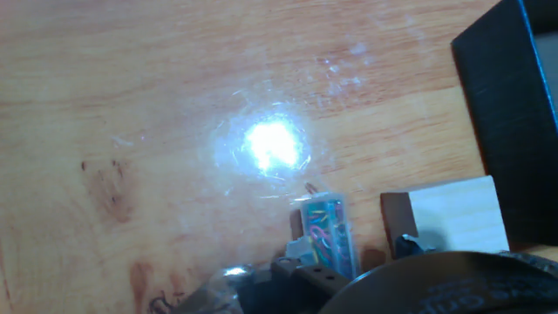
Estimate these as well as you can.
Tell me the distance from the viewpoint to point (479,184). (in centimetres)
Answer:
23.4cm.
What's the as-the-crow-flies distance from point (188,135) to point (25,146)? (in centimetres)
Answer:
approx 11.3cm
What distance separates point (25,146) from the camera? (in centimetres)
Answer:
The camera is 27.7cm from point (25,146).
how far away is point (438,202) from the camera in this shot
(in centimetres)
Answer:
The camera is 23.3cm from point (438,202).
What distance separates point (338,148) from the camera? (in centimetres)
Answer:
It's about 28.9cm away.
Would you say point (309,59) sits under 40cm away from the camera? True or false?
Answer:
true
